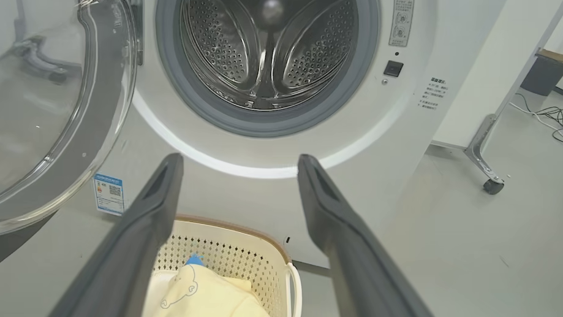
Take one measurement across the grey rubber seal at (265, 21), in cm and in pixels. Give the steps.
Actual size ≈ 32.0 cm
Opposite edges: (155, 21), (378, 21)
Size in pixels = 378 - 155 = 223 px
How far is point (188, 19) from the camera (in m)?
0.466
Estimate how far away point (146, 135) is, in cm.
54.2
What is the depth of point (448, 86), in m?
0.415
